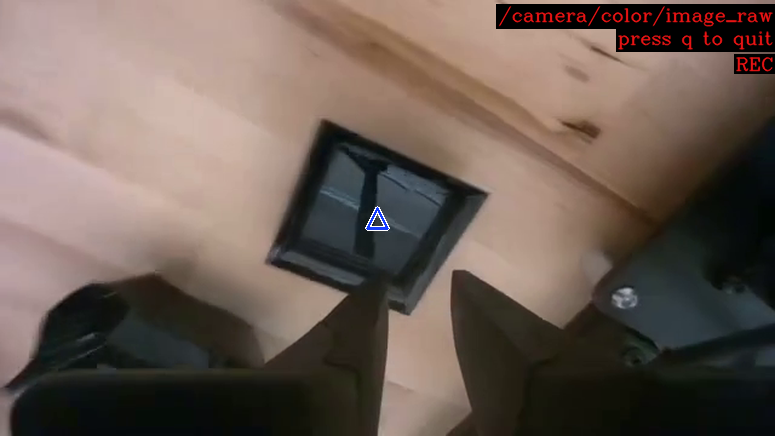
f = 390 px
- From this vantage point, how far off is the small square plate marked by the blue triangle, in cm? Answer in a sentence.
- Relative to the camera, the small square plate marked by the blue triangle sits at a depth of 15.8 cm.
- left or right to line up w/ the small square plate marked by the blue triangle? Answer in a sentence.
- Relative to the end effector, the small square plate marked by the blue triangle falls on the left.
